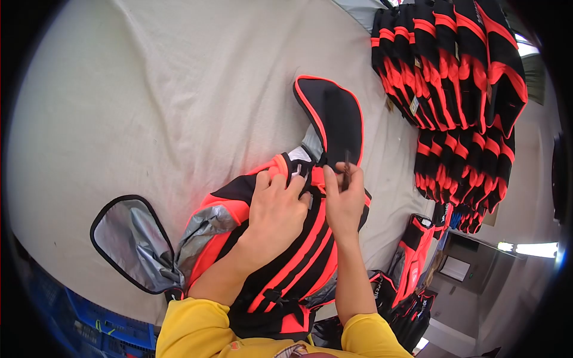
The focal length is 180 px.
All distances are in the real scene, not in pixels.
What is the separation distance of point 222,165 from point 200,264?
23.2cm

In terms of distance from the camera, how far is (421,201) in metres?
0.87

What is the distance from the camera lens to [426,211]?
959mm

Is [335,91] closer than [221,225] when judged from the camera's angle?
No

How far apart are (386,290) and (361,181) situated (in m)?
0.80

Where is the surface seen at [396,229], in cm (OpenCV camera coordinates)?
(53.8, 25.4, 75.1)

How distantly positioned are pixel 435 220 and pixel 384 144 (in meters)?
1.06

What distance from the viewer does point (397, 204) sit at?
717mm

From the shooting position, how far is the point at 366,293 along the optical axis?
29.1cm

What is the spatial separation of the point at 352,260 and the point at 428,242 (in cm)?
102.5

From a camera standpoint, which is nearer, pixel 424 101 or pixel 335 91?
pixel 335 91

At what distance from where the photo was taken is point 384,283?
71.2 cm

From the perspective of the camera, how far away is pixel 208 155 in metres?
0.35

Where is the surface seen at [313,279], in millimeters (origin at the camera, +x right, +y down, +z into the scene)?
(71, 272, 428)

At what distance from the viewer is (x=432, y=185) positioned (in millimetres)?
713

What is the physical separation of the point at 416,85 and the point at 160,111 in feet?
2.45

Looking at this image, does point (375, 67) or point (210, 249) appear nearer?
point (210, 249)

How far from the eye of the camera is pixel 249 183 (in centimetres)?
31.6

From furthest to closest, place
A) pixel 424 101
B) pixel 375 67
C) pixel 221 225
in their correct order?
pixel 375 67 > pixel 424 101 > pixel 221 225

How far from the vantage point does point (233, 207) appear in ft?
0.94

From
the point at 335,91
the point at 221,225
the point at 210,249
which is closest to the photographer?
the point at 221,225

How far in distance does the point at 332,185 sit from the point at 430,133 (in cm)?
79.9

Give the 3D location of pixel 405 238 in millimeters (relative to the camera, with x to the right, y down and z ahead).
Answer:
(624, 322, 769)
